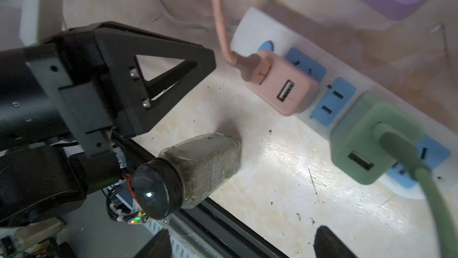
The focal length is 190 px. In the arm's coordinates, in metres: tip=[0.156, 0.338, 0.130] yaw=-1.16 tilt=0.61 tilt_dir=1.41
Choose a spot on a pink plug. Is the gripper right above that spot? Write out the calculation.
Pink plug: at (285, 89)
Where the gripper would land: (298, 164)
Error right in the picture: about 0.007 m (as if seen from straight overhead; perspective puts the point's pixel left of the landing spot)
Error up in the picture: about 0.068 m
Picture right, in the arm's axes = (cos(yaw), sin(yaw)) = (cos(-1.16), sin(-1.16)) = (0.399, -0.917)
Picture up, in the arm's axes = (-sin(yaw), cos(yaw)) = (0.917, 0.399)
Move = error right * picture right + error up * picture up = 0.007 * (0.399, -0.917) + 0.068 * (0.917, 0.399) = (0.065, 0.021) m
New position = tip + move = (0.156, 0.338) + (0.065, 0.021) = (0.221, 0.359) m
Length of the move = sqrt(0.065^2 + 0.021^2) = 0.068 m
Lined up (within 0.02 m)? 0.068 >= 0.02, so no
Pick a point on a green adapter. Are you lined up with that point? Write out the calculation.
Green adapter: at (370, 143)
Where the gripper would land: (298, 164)
Error right in the picture: about 0.053 m
Error up in the picture: about 0.041 m
Picture right, in the arm's axes = (cos(yaw), sin(yaw)) = (cos(-1.16), sin(-1.16)) = (0.399, -0.917)
Picture up, in the arm's axes = (-sin(yaw), cos(yaw)) = (0.917, 0.399)
Move = error right * picture right + error up * picture up = 0.053 * (0.399, -0.917) + 0.041 * (0.917, 0.399) = (0.059, -0.032) m
New position = tip + move = (0.156, 0.338) + (0.059, -0.032) = (0.215, 0.306) m
Length of the move = sqrt(0.059^2 + (-0.032)^2) = 0.067 m
Lined up (within 0.02 m)? 0.067 >= 0.02, so no
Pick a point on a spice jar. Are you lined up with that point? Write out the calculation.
Spice jar: at (202, 169)
Where the gripper would land: (298, 164)
Error right in the picture: about -0.065 m
Error up in the picture: about 0.006 m (as if seen from straight overhead; perspective puts the point's pixel below the landing spot)
Picture right, in the arm's axes = (cos(yaw), sin(yaw)) = (cos(-1.16), sin(-1.16)) = (0.399, -0.917)
Picture up, in the arm's axes = (-sin(yaw), cos(yaw)) = (0.917, 0.399)
Move = error right * picture right + error up * picture up = -0.065 * (0.399, -0.917) + 0.006 * (0.917, 0.399) = (-0.020, 0.062) m
New position = tip + move = (0.156, 0.338) + (-0.020, 0.062) = (0.136, 0.400) m
Length of the move = sqrt((-0.020)^2 + 0.062^2) = 0.065 m
Lined up (within 0.02 m)? 0.065 >= 0.02, so no
